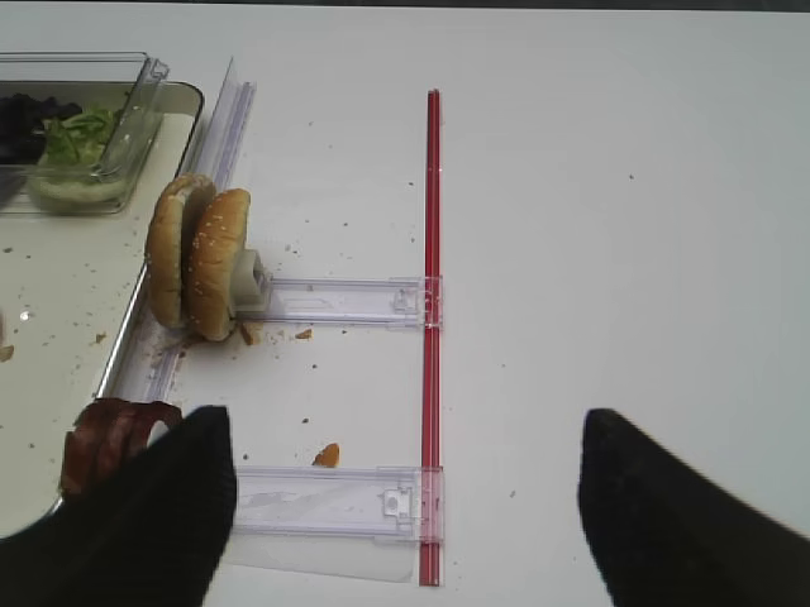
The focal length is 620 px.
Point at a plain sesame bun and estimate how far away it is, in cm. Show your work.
Position in the image: (186, 196)
Edge pixels: (156, 321), (190, 174)
Span in the image = sqrt((190 - 156)^2 + (321 - 174)^2) = 151 px
Actual span: about 8.6 cm
Distance = focal length * actual span / span in the image = 620 * 8.6 / 151 = 35.3 cm
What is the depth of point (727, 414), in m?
0.365
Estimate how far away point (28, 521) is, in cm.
32.5
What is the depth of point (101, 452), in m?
0.285
